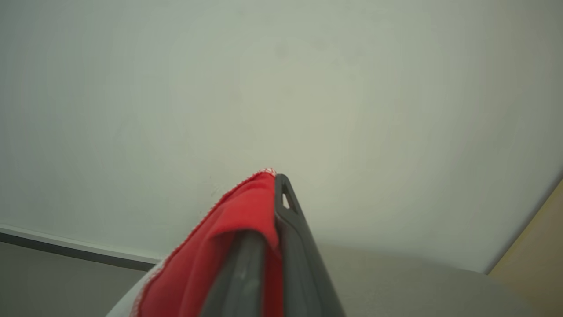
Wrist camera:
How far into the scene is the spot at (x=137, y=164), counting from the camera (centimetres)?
The spot at (x=137, y=164) sits about 58 cm away.
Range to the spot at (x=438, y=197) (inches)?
Approximately 27 in.
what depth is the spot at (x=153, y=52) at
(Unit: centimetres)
Somewhere near 48 cm.
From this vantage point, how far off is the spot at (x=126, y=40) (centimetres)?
Close to 47 cm.
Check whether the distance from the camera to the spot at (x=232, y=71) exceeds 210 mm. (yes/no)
yes
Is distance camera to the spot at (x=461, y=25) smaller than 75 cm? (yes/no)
yes
